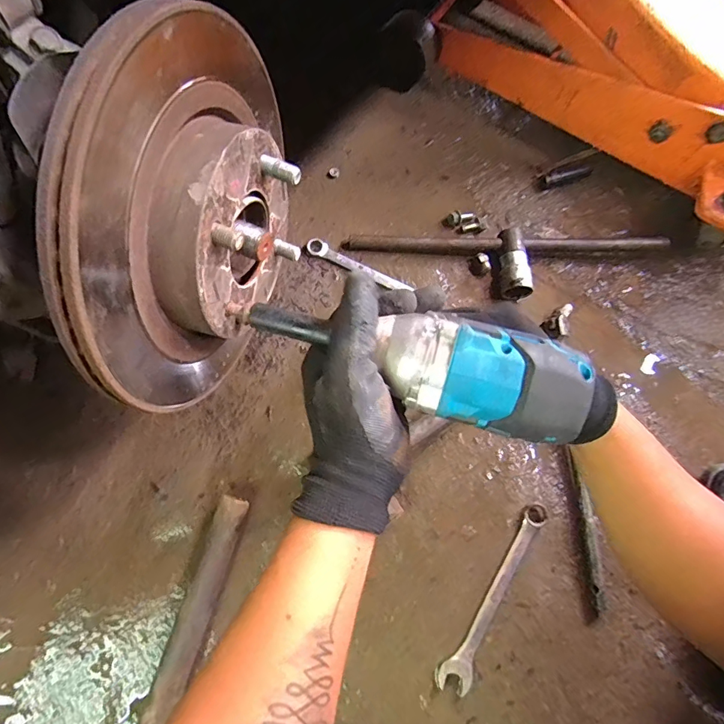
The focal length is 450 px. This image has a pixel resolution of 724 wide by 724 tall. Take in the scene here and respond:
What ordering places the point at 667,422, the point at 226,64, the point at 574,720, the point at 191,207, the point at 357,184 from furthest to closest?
the point at 357,184, the point at 667,422, the point at 574,720, the point at 226,64, the point at 191,207

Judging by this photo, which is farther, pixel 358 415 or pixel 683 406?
pixel 683 406

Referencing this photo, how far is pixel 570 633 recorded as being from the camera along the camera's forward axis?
0.53 m

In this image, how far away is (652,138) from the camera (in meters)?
0.62

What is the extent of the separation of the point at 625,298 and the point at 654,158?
21.2 centimetres

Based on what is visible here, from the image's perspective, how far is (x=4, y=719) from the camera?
48.8 cm

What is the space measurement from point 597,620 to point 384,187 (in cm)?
63.8

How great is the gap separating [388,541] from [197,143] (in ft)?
1.51

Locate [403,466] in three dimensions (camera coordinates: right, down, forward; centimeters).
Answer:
(2.6, 6.4, 27.8)

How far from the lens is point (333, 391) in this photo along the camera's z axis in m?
0.25

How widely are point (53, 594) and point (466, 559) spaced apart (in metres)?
0.47

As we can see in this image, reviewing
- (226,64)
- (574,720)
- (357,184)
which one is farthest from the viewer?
(357,184)

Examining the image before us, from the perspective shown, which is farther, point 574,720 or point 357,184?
point 357,184

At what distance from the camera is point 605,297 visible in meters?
0.64

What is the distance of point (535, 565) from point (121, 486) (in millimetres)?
506

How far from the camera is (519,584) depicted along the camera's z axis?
0.54m

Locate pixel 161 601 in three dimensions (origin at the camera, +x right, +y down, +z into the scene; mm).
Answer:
(-227, 271, 525)

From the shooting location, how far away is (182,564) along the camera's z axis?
1.772ft

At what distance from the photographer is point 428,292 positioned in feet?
0.99

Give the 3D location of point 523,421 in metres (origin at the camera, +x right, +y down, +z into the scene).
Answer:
(0.089, 0.033, 0.248)

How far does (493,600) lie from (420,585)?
0.09 meters

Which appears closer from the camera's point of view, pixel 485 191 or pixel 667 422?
pixel 667 422

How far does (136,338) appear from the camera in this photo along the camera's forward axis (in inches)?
9.97
